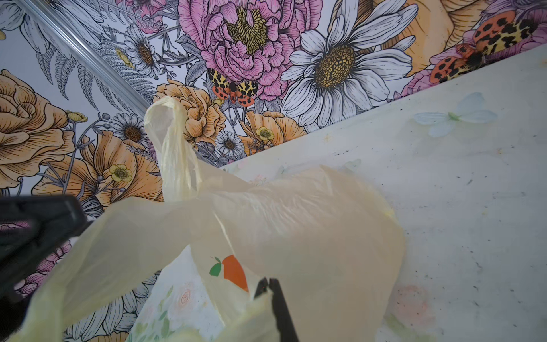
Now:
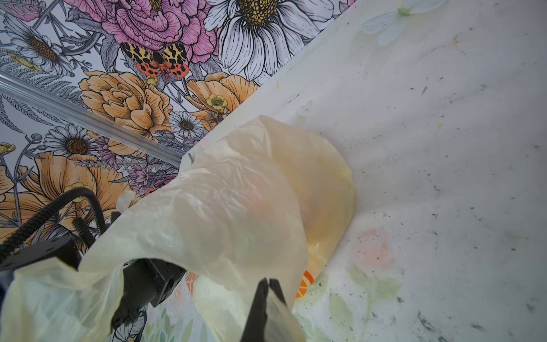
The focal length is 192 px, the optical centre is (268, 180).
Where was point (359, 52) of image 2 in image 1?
[410, 134]
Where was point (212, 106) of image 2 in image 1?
[260, 136]
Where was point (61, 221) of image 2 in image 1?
[97, 194]
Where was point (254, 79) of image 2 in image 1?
[304, 126]
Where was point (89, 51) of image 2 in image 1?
[180, 66]
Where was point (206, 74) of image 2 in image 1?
[266, 110]
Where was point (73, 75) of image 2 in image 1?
[157, 79]
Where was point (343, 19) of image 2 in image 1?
[396, 104]
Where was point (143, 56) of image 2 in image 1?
[221, 82]
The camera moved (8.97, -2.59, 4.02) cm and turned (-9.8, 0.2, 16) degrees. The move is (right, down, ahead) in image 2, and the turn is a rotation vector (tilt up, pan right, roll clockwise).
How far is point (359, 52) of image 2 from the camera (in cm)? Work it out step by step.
Same point in image 1: (410, 134)
Lens distortion: small, but non-square pixels can throw off triangulation
Depth by eye ≈ 32.2 cm
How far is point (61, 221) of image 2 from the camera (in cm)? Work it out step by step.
Same point in image 1: (97, 194)
Lens distortion: small
Without the rotation = (97, 194) rotated by (9.8, -0.2, -16) degrees = (105, 208)
Shift in x = 105 - 61 = 44 px
Pixels from centre = 105 - 268 = -163 px
Depth = (focal length × move right - pixels from centre × move ahead) / shift = (192 × 8.97 - (-163) × 4.02) / 44 = (1722.24 - (-655.26)) / 44 = 2377.5 / 44 = 54.0 cm
